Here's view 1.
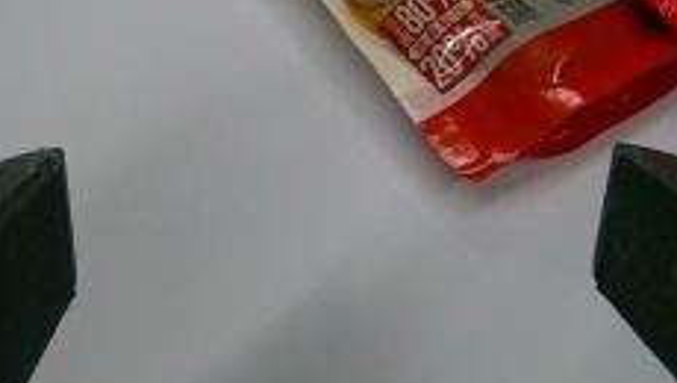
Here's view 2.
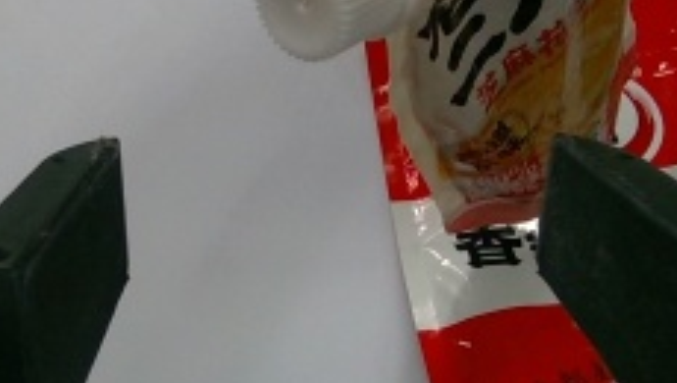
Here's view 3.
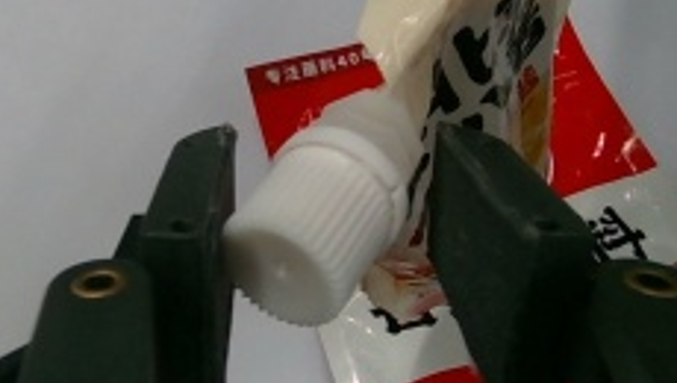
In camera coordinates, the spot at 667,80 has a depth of 30.7 centimetres.
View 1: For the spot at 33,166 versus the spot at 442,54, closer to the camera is the spot at 33,166.
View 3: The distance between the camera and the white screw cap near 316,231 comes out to 8.5 centimetres.
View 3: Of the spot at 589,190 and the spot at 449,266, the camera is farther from the spot at 589,190.
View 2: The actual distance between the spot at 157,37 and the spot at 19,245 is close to 29.2 centimetres.
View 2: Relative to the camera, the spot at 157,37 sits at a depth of 33.8 centimetres.
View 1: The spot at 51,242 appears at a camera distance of 8.7 centimetres.
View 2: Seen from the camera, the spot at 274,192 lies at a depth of 28.9 centimetres.
